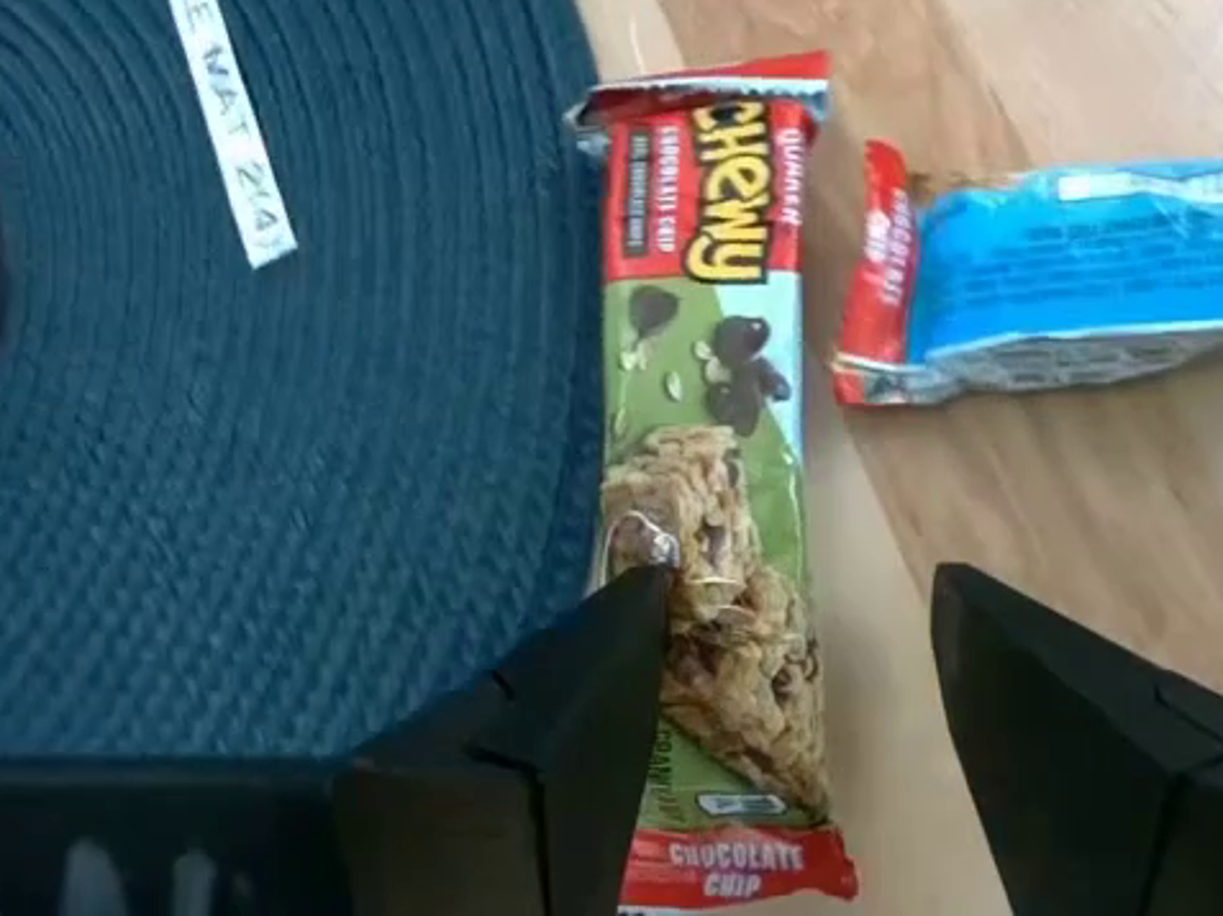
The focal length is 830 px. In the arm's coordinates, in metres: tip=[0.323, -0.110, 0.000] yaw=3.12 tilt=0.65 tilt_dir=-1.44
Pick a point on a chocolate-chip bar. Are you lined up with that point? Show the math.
Chocolate-chip bar: pixel (708, 481)
Where the gripper would land, going straight down: (803, 607)
Offset right in the picture ≈ -0.012 m
Offset up in the picture ≈ 0.017 m
Picture right, in the arm's axes = (cos(yaw), sin(yaw)) = (cos(3.12), sin(3.12)) = (-1.000, 0.022)
Picture up, in the arm's axes = (-sin(yaw), cos(yaw)) = (-0.022, -1.000)
Move = offset right × picture right + offset up × picture up = -0.012 × (-1.000, 0.022) + 0.017 × (-0.022, -1.000) = (0.012, -0.017) m
Goal = tip + move = (0.323, -0.110) + (0.012, -0.017) = (0.335, -0.127) m
Distance to move = √(0.012² + (-0.017)²) = 0.021 m
Lined up (within 0.02 m)? 0.021 ≥ 0.02, so no
